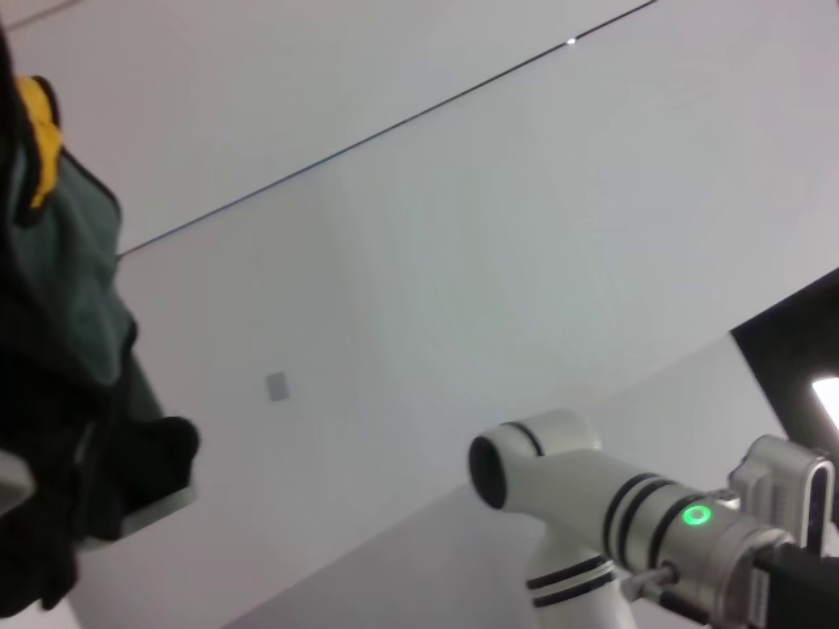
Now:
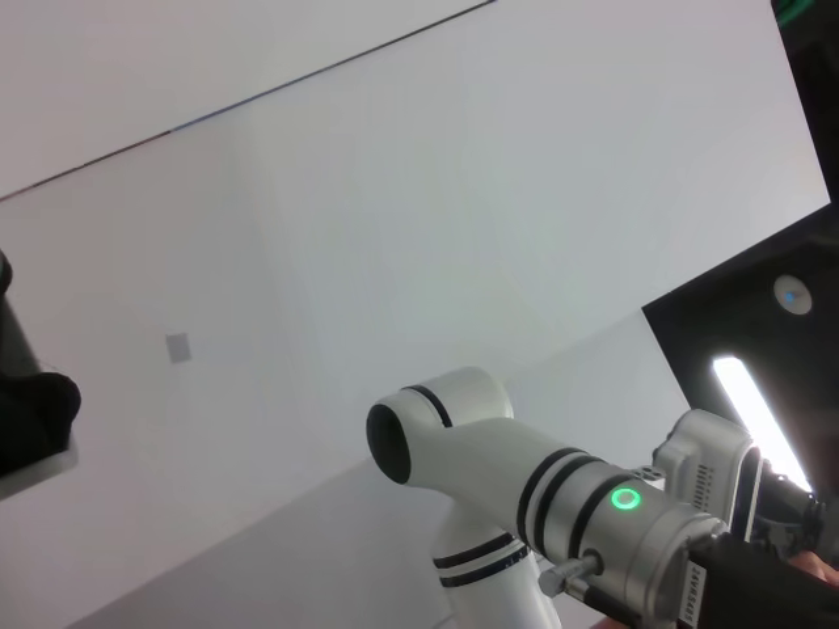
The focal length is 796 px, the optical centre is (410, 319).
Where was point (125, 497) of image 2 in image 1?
[232, 526]
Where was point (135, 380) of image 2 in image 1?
[240, 417]
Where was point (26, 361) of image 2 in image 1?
[152, 406]
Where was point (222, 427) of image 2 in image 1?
[319, 460]
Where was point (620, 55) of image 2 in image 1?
[698, 90]
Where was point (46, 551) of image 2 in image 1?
[162, 576]
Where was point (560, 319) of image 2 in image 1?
[645, 351]
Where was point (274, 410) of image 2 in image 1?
[367, 444]
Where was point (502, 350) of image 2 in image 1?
[587, 383]
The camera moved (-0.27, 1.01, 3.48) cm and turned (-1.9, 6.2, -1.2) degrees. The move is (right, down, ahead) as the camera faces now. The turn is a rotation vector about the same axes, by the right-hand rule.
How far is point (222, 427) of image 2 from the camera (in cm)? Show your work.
Same point in image 1: (319, 460)
Lens distortion: small
With the camera's turn undone = (319, 460) rotated by (1.9, -6.2, 1.2) degrees = (228, 432)
Parallax in x = 228 − 222 = 6 px, too small to triangulate
Estimated depth ≈ 78.4 cm
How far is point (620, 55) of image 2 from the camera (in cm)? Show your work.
Same point in image 1: (698, 90)
Lens distortion: small
With the camera's turn undone = (698, 90) rotated by (1.9, -6.2, 1.2) degrees = (611, 74)
Parallax in y = 74 − 55 = 19 px
Pixels from centre = 74 − 319 = -245 px
Depth = (focal length × move down − pixels from centre × move ahead) ÷ parallax = (796 × 1.01 − (-245) × 3.48) ÷ 19 = (803.96 − (-852.6)) ÷ 19 = 1656.56 ÷ 19 = 87.2 cm
